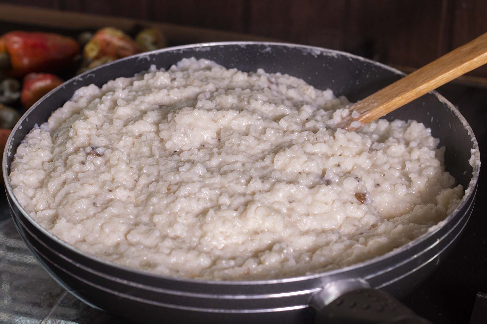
Operator: wondering how long the cooked milk rice at pixel <228, 177> is
A) 0.26 m B) 0.14 m
Robot: A)
Operator: the depth at the cooked milk rice at pixel <228, 177>?
A) 0.21 m B) 0.43 m C) 0.10 m
Robot: B)
